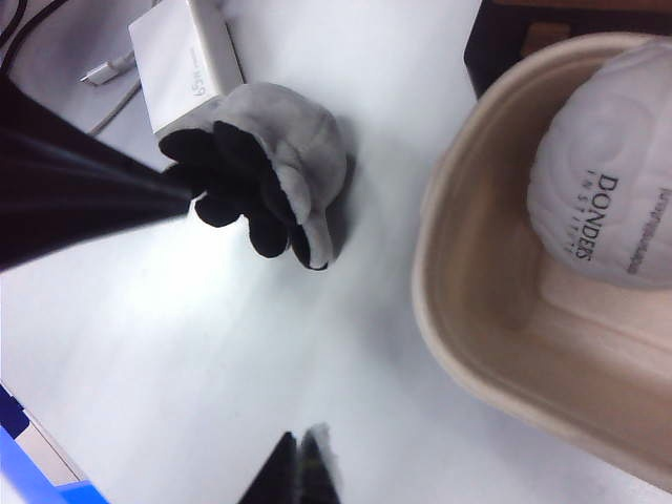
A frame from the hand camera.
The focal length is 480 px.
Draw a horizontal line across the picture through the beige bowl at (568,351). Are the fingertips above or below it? below
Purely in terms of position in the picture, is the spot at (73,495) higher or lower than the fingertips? lower
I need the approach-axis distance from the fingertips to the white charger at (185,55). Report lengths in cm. 18.5
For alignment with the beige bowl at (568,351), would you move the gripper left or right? right
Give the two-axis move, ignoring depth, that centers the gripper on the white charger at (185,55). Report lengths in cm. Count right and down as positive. (-7.1, -4.1)
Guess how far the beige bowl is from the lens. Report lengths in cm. 17.4
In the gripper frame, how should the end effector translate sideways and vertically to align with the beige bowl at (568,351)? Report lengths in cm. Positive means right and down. (9.0, 4.1)
